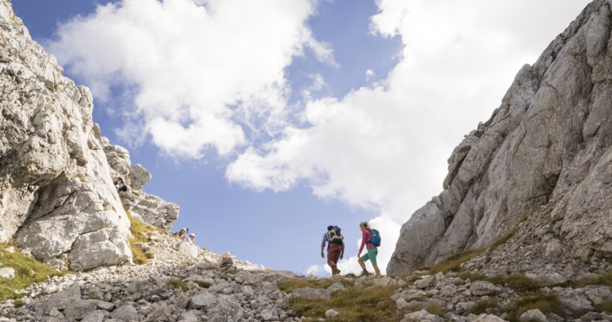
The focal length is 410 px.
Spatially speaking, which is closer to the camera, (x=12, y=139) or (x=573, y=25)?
(x=12, y=139)

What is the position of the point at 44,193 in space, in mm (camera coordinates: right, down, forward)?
(-19386, 2401, 30450)

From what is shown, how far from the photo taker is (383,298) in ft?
63.4

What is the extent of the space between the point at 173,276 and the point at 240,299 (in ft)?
22.0

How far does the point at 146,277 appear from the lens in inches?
979

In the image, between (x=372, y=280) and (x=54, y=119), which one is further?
(x=54, y=119)

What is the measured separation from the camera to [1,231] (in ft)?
86.5

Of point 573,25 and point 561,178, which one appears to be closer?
point 561,178

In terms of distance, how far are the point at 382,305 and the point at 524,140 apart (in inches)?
838

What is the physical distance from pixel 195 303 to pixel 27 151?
60.2ft

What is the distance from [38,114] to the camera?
3048 cm

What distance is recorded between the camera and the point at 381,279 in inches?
947

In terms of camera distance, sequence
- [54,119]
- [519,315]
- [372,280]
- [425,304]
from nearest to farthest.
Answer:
[519,315]
[425,304]
[372,280]
[54,119]

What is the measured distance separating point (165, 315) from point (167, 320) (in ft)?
0.76

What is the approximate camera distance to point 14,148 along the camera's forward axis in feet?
91.7

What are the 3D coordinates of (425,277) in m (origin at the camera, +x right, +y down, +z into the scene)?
(6.14, 6.03, 21.36)

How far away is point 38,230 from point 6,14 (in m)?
18.8

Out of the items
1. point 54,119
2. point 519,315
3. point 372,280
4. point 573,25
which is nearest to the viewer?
point 519,315

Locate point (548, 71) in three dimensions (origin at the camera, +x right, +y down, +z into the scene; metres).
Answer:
(20.39, -7.49, 35.00)

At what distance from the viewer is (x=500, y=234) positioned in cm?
2880

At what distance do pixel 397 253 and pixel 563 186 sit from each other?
17.1m

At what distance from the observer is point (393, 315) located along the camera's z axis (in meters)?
16.6

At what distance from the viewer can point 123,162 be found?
61387mm
